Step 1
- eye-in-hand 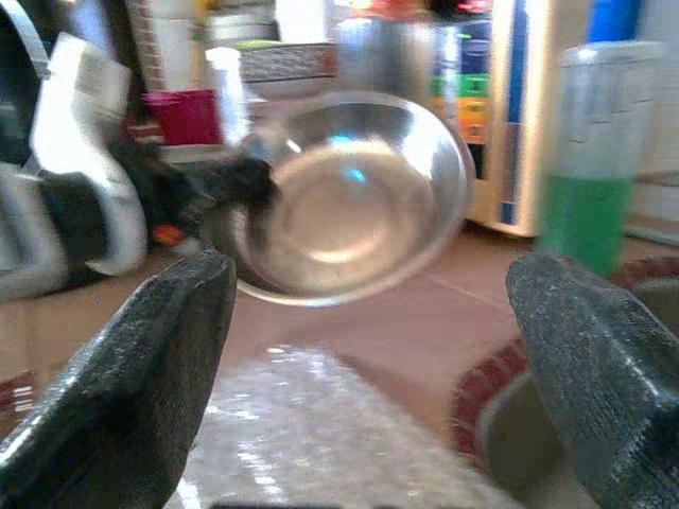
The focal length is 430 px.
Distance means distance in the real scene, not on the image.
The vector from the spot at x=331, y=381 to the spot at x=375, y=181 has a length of 135 mm.
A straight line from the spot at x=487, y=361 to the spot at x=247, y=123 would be 338 mm long.
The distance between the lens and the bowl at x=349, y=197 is 281 mm.
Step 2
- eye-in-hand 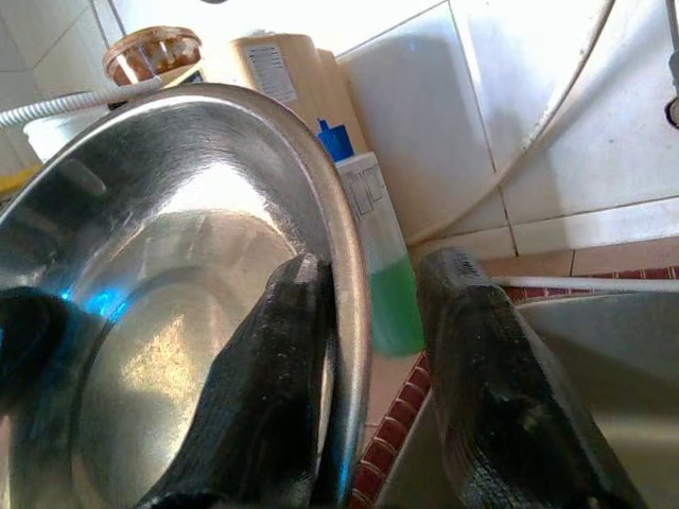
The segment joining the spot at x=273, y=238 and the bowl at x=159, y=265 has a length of 56 mm.
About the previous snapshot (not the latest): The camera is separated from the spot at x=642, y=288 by 346 mm.
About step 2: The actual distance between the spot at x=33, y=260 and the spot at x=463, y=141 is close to 392 mm.
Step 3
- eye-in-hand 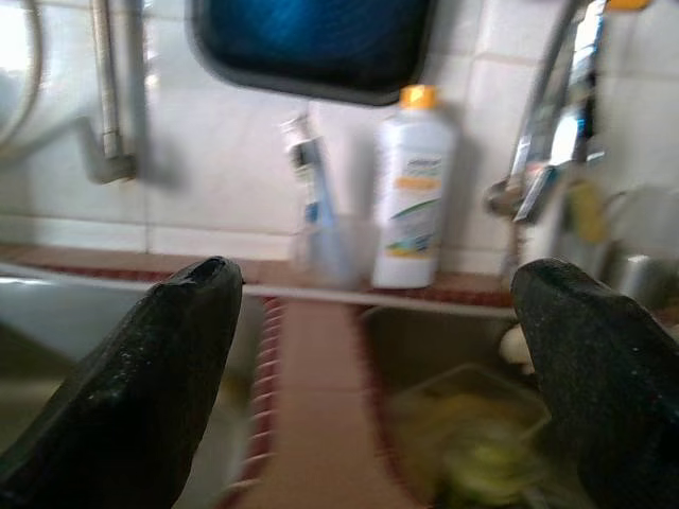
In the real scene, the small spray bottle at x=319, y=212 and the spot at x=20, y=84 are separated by 371 mm, point to point.
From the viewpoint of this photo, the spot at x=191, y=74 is 492 mm away.
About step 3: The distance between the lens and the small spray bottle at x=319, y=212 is 448 mm.
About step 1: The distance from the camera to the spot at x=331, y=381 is 227 mm.
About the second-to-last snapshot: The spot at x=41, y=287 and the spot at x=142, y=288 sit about 48 mm from each other.
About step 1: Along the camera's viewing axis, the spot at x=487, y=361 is 259 mm out.
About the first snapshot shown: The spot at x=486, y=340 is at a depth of 275 mm.
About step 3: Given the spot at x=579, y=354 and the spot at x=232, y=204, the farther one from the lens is the spot at x=232, y=204.
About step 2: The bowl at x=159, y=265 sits 165 mm from the camera.
